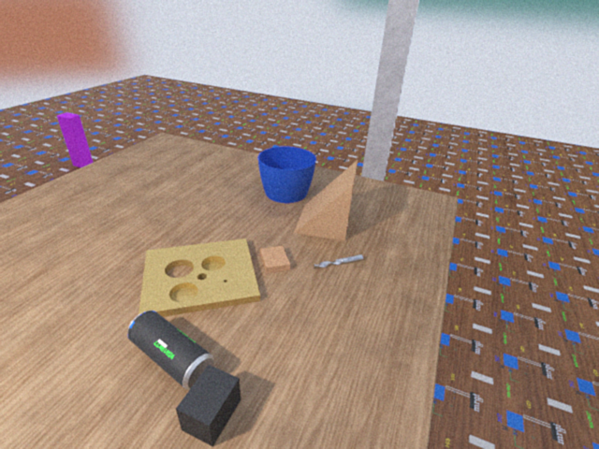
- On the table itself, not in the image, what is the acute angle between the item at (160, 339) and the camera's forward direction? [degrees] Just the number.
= 55
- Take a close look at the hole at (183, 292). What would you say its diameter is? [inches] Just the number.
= 1.9
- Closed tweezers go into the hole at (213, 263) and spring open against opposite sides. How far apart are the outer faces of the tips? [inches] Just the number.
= 1.8
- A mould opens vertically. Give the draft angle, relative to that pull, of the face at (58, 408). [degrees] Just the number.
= 90
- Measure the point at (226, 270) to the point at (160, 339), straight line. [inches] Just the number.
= 7.8
